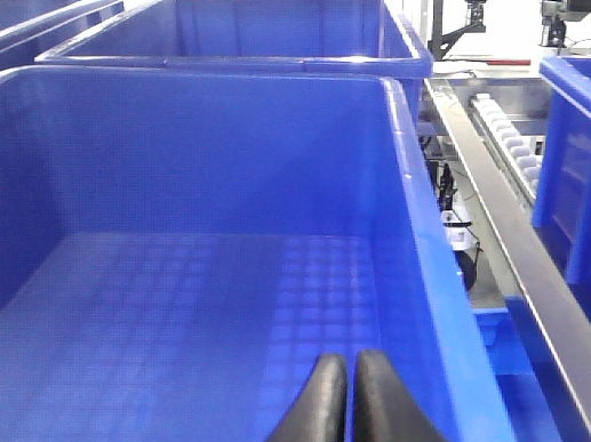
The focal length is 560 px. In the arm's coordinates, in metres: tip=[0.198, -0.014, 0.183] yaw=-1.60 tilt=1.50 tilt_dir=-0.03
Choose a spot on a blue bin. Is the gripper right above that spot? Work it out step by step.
Blue bin: at (170, 308)
Going straight down, the gripper lands: below the image
Offset right in the image ≈ -0.142 m
Offset up in the image ≈ 0.299 m
Image right, in the arm's axes = (cos(yaw), sin(yaw)) = (cos(-1.60), sin(-1.60)) = (-0.029, -1.000)
Image up, in the arm's axes = (-sin(yaw), cos(yaw)) = (1.000, -0.029)
Move = offset right · image right + offset up · image up = -0.142 · (-0.029, -1.000) + 0.299 · (1.000, -0.029) = (0.303, 0.133) m
Target = tip + move = (0.198, -0.014) + (0.303, 0.133) = (0.501, 0.119) m
Distance to move = √(0.303² + 0.133²) = 0.331 m
Lined up (within 0.02 m)? 0.331 ≥ 0.02, so no
